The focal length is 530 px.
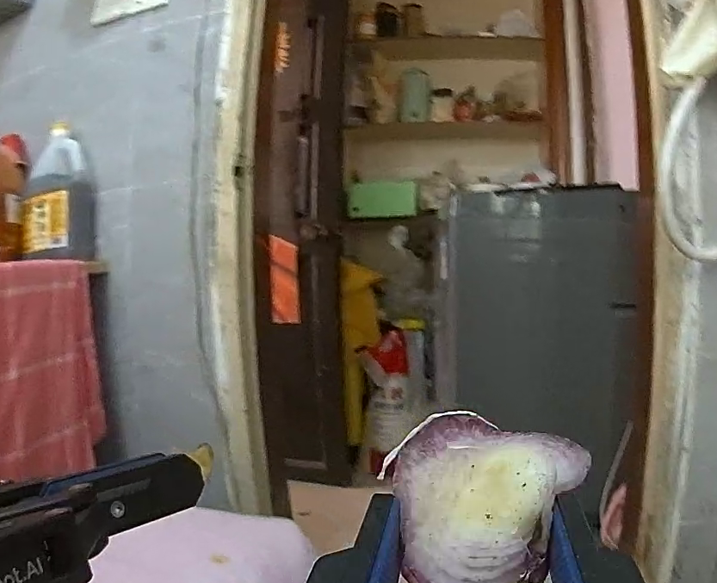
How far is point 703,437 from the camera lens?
69.3cm

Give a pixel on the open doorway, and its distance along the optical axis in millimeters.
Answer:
(454,159), 2048 millimeters

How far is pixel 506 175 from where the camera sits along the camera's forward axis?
6.603ft

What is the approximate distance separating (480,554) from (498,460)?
2.3 centimetres

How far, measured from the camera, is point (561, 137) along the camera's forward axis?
72.96 inches

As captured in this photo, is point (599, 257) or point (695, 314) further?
point (599, 257)

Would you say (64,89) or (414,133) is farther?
(414,133)

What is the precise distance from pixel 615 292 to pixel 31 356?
112.4 centimetres

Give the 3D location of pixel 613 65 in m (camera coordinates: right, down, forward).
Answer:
(0.755, -0.747, 1.431)

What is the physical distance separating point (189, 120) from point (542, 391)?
2.950 feet

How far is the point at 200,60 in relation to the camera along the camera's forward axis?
0.818 m

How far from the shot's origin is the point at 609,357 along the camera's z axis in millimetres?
1080

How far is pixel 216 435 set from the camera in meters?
0.837

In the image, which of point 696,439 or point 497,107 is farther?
point 497,107

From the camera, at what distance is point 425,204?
1.904 metres

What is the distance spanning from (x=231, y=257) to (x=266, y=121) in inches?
10.36

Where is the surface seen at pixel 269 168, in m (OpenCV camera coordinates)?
(-0.164, -0.222, 0.933)

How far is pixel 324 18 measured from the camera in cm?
161.6
